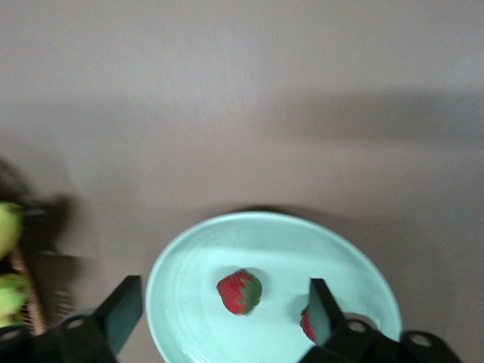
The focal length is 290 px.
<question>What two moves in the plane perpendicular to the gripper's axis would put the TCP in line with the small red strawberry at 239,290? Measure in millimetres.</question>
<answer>Right 6 millimetres / down 27 millimetres.</answer>
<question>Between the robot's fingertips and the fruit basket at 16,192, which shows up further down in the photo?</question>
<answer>The robot's fingertips.</answer>
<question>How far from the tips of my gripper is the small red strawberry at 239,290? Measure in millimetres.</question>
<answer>70 millimetres.</answer>
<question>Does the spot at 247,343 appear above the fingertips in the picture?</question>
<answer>No.</answer>
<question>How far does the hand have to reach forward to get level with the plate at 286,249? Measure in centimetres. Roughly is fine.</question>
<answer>7 centimetres.</answer>
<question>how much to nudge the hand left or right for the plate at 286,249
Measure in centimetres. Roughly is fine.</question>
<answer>Right 4 centimetres.</answer>
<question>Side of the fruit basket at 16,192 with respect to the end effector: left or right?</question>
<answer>Left.</answer>
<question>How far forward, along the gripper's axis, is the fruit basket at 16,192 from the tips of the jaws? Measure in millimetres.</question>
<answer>110 millimetres.</answer>
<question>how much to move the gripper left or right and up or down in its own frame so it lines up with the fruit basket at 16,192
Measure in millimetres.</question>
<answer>Left 202 millimetres / up 46 millimetres.</answer>
